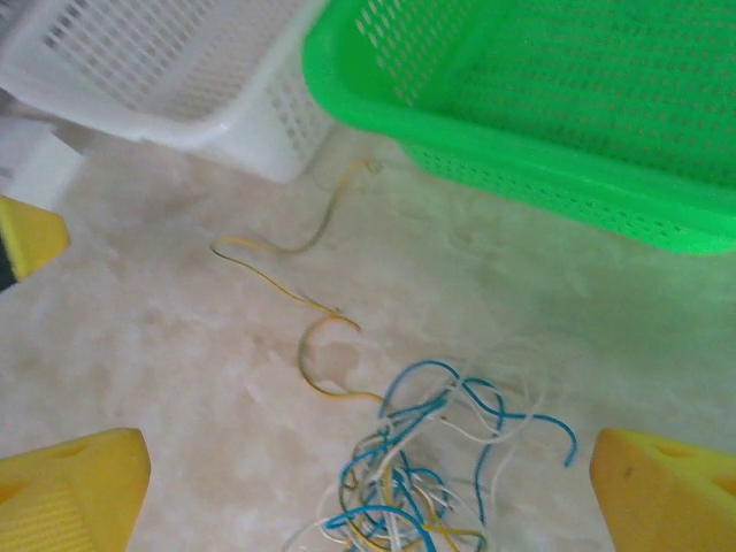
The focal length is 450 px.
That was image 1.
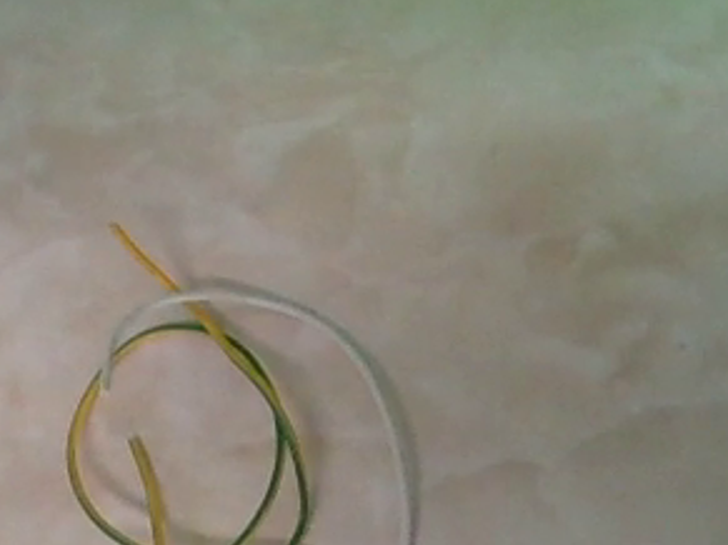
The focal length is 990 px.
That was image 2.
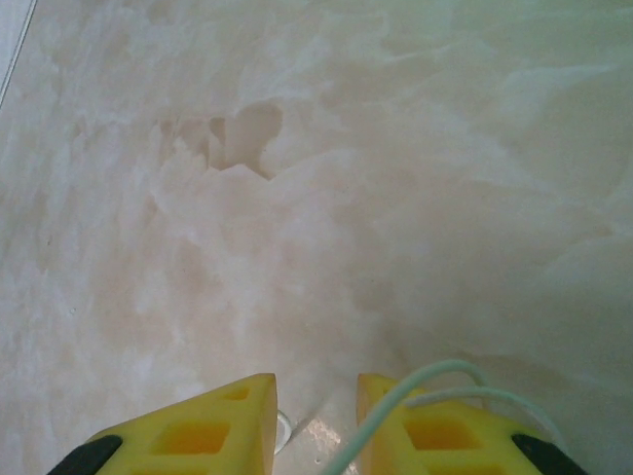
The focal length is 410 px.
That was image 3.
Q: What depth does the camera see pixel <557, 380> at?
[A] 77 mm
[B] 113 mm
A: A
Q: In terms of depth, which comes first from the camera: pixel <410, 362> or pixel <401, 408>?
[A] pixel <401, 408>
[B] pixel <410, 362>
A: A
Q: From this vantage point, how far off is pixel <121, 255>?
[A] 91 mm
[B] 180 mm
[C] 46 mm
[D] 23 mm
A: B
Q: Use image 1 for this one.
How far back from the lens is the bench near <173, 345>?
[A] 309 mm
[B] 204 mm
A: A
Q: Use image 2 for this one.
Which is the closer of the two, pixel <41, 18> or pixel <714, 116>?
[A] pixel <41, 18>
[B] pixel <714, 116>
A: B
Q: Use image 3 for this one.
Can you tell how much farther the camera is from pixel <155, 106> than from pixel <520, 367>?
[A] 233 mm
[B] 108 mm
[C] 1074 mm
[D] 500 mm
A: B
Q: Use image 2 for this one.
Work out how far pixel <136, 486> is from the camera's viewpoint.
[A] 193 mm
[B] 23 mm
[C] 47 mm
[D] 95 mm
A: A
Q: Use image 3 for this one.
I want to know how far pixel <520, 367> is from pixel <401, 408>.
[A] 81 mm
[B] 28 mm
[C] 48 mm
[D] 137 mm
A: B
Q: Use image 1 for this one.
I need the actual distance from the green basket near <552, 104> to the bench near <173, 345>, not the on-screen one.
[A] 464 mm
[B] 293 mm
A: B
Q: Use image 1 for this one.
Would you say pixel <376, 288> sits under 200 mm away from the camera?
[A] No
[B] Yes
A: A
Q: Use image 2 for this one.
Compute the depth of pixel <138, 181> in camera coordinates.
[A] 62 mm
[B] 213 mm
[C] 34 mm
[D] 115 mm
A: B
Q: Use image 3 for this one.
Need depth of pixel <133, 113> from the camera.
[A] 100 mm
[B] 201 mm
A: B
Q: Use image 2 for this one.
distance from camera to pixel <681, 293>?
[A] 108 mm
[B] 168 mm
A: B
